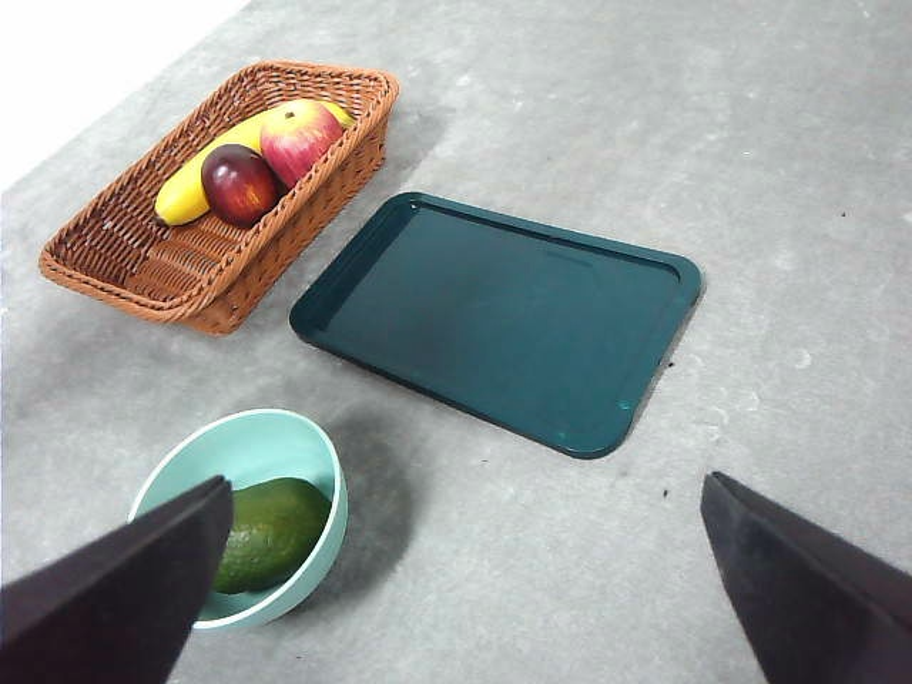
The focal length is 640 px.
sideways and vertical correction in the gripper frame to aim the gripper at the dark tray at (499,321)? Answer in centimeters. 2.2 cm right, then 7.7 cm down
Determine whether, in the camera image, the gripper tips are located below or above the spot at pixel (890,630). above
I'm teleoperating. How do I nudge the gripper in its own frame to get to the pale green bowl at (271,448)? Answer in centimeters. 11.9 cm left, then 12.9 cm down, then 23.4 cm forward
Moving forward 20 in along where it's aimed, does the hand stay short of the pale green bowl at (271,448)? no
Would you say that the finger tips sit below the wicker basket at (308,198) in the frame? yes
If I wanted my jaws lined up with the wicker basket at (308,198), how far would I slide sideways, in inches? 4.9 in left
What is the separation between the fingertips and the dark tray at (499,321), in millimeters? 324 mm
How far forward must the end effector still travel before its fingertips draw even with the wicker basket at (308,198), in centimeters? 41.1 cm
